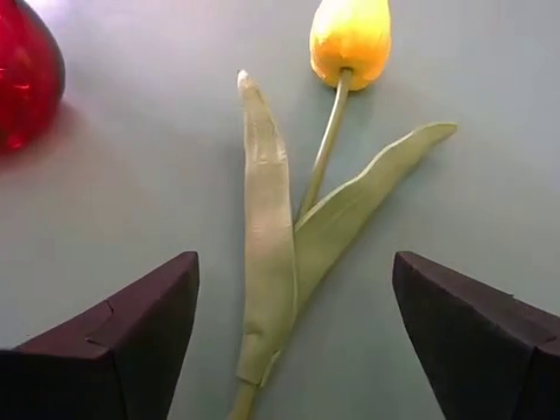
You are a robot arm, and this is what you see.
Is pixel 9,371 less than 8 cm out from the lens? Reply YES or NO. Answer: YES
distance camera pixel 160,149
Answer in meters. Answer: 0.156 m
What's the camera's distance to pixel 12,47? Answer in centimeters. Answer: 12.8 cm
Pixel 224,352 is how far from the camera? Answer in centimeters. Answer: 12.0 cm
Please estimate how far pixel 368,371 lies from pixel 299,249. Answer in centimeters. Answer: 4.4 cm
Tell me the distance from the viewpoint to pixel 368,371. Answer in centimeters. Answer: 11.8 cm
